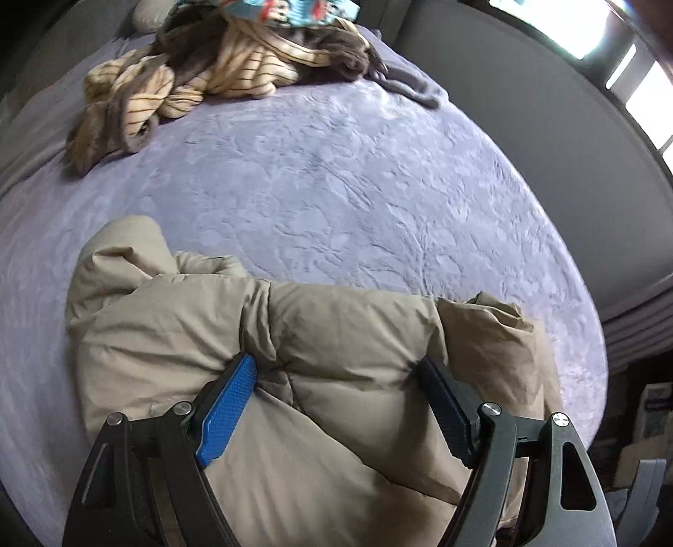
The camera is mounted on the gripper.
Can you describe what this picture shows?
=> Two black grippers, one with a blue pad showing, are at a puffy beige garment on a bed with a pale lavender cover, with a striped cloth bundled at the far end.
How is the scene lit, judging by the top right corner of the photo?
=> Bright daylight from a window
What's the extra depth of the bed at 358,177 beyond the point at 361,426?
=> 18.1 centimeters.
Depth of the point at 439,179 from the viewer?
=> 32.6 centimeters.
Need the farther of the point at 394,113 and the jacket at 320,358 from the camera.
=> The point at 394,113.
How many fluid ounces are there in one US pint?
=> There are 16 US fluid ounces in one US pint.
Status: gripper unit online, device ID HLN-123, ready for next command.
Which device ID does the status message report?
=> The device ID reported is HLN-123.
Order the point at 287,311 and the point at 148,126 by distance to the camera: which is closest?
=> The point at 287,311.
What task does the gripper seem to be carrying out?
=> Handling or folding a puffy garment
